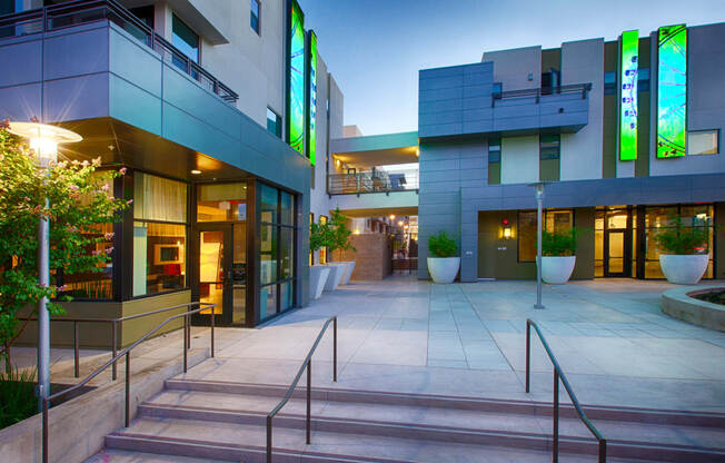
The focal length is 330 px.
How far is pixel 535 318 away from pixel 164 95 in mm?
8977

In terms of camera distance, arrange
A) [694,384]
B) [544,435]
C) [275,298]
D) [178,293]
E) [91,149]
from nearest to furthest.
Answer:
[544,435], [694,384], [91,149], [178,293], [275,298]

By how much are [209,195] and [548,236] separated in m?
13.8

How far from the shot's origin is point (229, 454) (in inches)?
143

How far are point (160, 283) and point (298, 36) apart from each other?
39.7ft

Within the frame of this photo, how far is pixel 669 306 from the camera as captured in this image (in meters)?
8.36

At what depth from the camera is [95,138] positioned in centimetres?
482

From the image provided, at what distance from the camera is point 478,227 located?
17250 mm

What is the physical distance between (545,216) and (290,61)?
45.7 ft

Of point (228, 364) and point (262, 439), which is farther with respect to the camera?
point (228, 364)

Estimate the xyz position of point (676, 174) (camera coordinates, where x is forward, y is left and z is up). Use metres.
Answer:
(15.76, -14.87, 2.71)

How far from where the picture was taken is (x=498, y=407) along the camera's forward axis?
397cm

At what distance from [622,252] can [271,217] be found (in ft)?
56.8

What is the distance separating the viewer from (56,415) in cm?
344

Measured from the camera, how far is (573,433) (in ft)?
11.6

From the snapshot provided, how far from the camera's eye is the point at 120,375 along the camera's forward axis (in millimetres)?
4754

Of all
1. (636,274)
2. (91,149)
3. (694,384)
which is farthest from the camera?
(636,274)

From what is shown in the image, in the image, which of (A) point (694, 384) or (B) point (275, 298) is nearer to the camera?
(A) point (694, 384)

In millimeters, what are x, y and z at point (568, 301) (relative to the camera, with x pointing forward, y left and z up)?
(10688, -6622, -2231)

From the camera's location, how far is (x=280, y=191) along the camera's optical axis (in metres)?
9.09

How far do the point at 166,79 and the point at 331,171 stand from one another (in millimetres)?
16590

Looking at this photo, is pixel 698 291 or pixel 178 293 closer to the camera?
pixel 178 293

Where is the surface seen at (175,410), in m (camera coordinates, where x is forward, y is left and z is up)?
(4.28, 2.41, -2.30)
